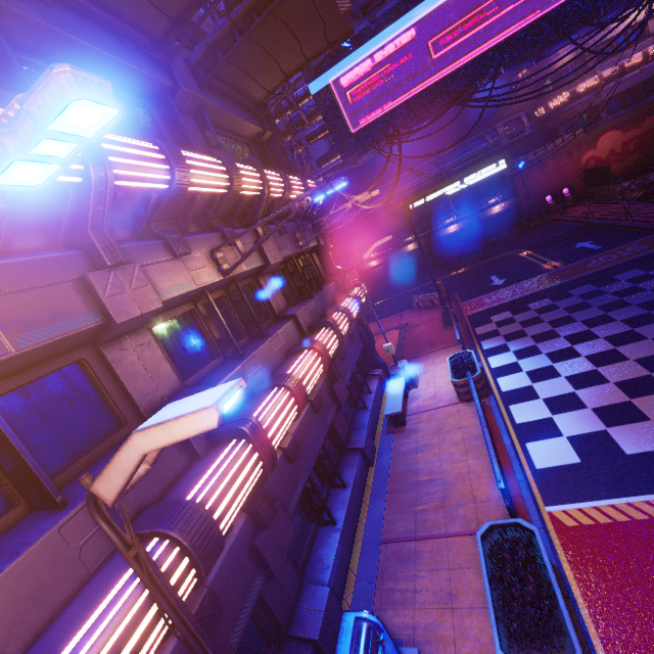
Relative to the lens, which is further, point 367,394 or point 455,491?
point 367,394

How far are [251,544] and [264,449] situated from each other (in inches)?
64.7

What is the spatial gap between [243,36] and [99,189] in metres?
6.95

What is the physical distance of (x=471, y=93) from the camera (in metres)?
16.1

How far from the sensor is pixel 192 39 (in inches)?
422

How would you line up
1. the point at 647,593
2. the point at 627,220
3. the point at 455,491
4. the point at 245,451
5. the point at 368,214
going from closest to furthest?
the point at 245,451 → the point at 647,593 → the point at 455,491 → the point at 627,220 → the point at 368,214

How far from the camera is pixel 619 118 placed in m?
31.2

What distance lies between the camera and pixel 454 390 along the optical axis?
1222 cm

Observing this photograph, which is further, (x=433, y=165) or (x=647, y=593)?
(x=433, y=165)

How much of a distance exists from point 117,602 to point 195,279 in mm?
4806

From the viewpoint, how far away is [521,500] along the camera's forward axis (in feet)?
23.5

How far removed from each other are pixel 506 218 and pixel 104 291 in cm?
4206

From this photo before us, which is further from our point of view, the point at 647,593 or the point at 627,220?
the point at 627,220

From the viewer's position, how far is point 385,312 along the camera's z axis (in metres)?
28.5

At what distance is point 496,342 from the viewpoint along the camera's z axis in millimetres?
14586

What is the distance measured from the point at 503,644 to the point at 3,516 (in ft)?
21.0

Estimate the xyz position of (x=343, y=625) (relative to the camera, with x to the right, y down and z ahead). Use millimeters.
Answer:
(272, 4827, 5281)

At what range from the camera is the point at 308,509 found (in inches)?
309

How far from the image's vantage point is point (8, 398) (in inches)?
151

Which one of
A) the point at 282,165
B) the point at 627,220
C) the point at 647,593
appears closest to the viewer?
the point at 647,593

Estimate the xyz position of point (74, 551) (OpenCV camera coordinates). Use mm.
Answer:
(-2562, 2272, 3312)

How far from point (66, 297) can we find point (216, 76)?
29.0 feet

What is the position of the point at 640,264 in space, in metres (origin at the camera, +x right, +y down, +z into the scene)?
(14.70, -2.95, 15.34)
